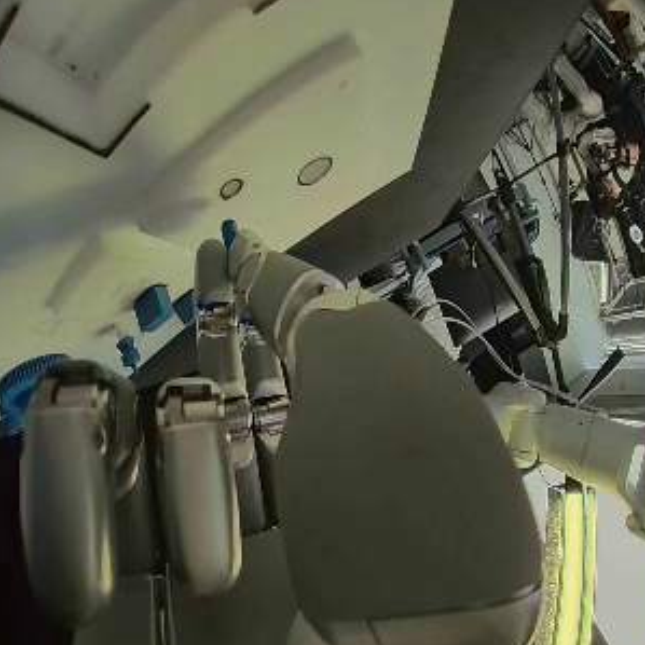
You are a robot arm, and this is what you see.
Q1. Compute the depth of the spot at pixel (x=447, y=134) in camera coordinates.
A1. 0.230 metres

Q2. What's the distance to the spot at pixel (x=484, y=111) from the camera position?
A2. 0.214 metres

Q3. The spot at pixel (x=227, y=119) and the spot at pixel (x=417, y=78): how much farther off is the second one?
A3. 0.039 metres

